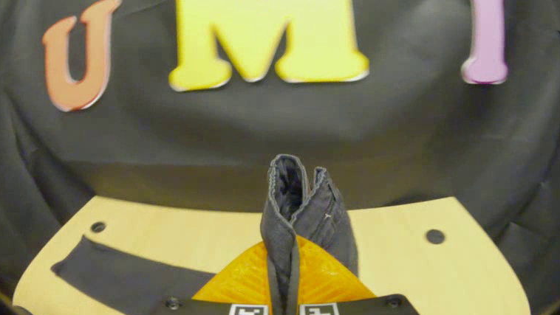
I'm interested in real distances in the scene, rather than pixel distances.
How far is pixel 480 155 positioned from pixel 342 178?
16.16 inches

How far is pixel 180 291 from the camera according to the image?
1.118ft

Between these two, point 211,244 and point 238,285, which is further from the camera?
point 211,244

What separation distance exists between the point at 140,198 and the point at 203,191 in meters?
0.22

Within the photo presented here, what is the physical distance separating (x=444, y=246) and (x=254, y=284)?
52.8cm

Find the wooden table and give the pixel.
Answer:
(472, 306)

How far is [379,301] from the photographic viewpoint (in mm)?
68

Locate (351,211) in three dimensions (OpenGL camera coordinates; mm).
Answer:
(184, -161, -581)

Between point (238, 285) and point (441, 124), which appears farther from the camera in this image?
point (441, 124)

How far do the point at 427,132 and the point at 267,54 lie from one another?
0.37 meters

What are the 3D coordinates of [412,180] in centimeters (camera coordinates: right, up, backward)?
(32.8, -6.9, -51.9)

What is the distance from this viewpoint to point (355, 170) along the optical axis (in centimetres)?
48.9

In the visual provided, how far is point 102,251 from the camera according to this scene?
0.40 metres

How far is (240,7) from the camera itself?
336mm

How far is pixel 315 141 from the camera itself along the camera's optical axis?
44.5 cm

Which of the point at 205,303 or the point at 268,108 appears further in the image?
the point at 268,108

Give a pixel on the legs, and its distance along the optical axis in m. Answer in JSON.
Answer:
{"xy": [124, 276], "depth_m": 0.355}

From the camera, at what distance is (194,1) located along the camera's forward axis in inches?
13.10

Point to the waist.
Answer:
(291, 202)

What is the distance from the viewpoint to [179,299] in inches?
2.72
